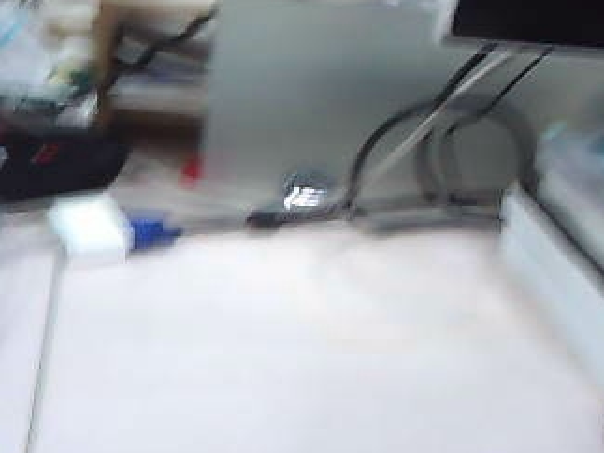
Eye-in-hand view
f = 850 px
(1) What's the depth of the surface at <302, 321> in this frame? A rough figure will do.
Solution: 21 inches
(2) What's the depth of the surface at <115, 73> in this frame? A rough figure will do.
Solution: 27 inches
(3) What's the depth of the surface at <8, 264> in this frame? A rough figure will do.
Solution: 22 inches
